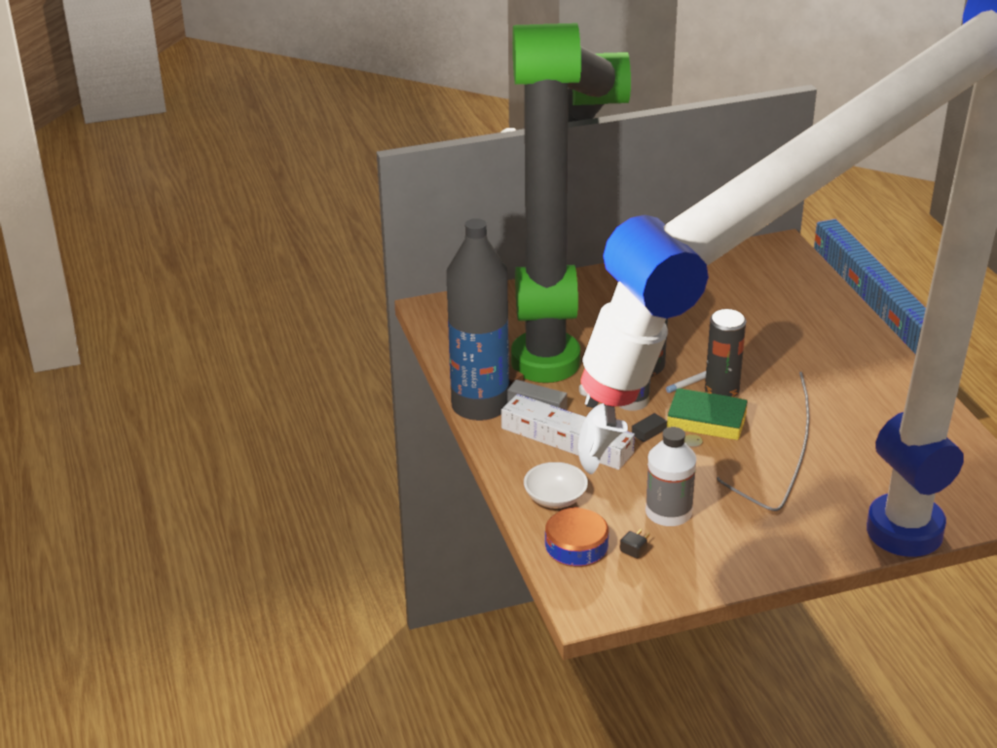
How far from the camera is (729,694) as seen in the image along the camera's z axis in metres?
2.872

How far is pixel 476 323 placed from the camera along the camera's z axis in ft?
7.251

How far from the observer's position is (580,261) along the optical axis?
2.659 m

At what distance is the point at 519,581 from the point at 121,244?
5.864 ft

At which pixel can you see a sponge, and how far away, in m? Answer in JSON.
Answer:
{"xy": [707, 413], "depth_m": 2.272}

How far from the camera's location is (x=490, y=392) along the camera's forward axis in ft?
7.494

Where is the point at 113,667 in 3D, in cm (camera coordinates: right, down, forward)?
(-73.3, 55.8, 294.8)

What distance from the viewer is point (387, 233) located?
2.510m

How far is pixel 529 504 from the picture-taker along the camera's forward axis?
2.149 metres

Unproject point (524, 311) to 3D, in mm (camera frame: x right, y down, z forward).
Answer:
(39, -94, 2319)

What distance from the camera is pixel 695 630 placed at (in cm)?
300.9

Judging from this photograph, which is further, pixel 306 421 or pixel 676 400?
pixel 306 421

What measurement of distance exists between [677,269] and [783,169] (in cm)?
16.1

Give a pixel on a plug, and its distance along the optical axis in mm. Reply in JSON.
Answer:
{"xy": [634, 543], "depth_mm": 2044}

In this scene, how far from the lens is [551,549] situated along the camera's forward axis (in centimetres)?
204.7

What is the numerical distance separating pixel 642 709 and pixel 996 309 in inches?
65.65

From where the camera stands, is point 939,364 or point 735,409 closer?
point 939,364

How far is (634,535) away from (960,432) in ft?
1.820

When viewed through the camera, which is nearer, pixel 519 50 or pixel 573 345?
pixel 519 50
